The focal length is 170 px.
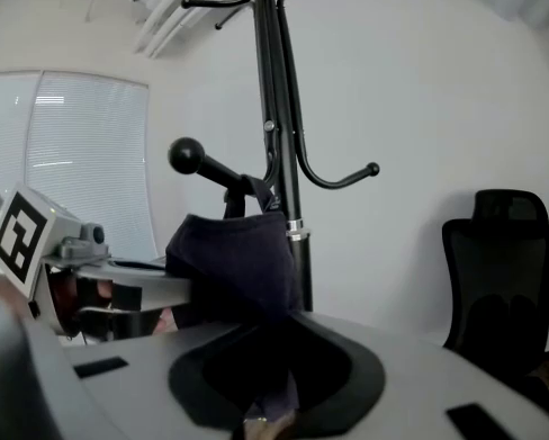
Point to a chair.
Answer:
(500, 266)

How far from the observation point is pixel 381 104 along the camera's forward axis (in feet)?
1.91

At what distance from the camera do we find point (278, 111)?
17.7 cm

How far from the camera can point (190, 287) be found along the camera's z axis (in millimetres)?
126

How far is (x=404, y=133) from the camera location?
0.56 meters

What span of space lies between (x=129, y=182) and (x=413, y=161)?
6.535 ft

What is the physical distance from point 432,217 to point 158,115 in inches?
88.51

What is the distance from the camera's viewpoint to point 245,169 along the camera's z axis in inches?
40.65

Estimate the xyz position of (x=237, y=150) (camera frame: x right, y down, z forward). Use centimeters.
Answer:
(-23.7, -45.3, 104.7)

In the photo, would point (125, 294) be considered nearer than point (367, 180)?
Yes

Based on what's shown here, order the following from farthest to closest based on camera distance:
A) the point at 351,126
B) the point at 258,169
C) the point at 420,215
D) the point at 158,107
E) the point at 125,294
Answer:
the point at 158,107, the point at 258,169, the point at 351,126, the point at 420,215, the point at 125,294

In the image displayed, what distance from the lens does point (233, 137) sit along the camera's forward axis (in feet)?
3.46

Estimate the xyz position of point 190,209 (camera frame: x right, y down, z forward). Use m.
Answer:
(-0.729, -0.092, 1.392)

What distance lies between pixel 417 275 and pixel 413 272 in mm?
24

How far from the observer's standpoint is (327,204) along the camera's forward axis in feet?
2.60

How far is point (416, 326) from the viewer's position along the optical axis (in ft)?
1.98

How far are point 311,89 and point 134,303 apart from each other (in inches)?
39.76

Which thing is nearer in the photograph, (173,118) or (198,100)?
(198,100)
